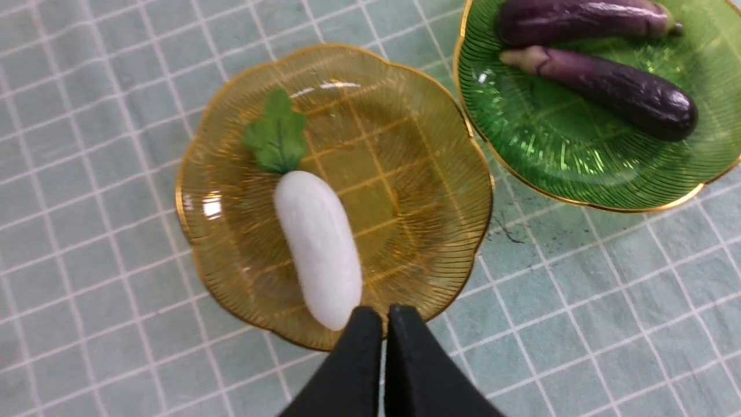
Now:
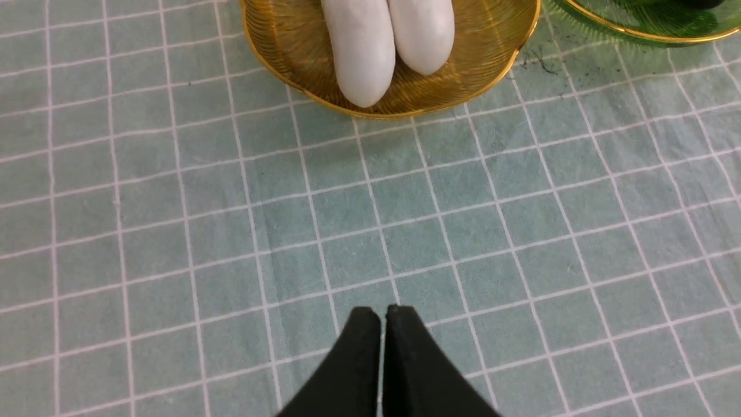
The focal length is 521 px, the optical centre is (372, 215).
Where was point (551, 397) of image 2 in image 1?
out of view
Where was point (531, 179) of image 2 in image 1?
[512, 368]
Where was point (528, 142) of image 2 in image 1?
[504, 326]
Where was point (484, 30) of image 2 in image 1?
[442, 200]
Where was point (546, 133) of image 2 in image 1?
[521, 313]
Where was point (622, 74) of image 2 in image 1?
[591, 235]
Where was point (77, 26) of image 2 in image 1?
[36, 264]
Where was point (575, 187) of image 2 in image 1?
[557, 372]
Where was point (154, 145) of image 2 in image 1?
[135, 390]
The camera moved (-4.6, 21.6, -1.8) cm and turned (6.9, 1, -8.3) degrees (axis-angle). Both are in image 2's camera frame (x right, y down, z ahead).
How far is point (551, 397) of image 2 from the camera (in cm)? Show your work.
Same point in image 1: out of view, so can't triangulate
Depth by eye ≈ 36.6 cm
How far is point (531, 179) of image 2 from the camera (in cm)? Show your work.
Same point in image 1: (512, 368)
Lens distortion: small
Without the rotation = (512, 368) rotated by (-6.9, -1, 8.3) degrees = (479, 457)
Shift in y = 457 − 179 = 278 px
Pixels from centre = 457 − 215 = 242 px
Depth = (focal length × move down − pixels from centre × move ahead) ÷ shift = (521 × 21.6 − 242 × (-1.8)) ÷ 278 = (11253.6 − (-435.6)) ÷ 278 = 11689.2 ÷ 278 = 42.0 cm
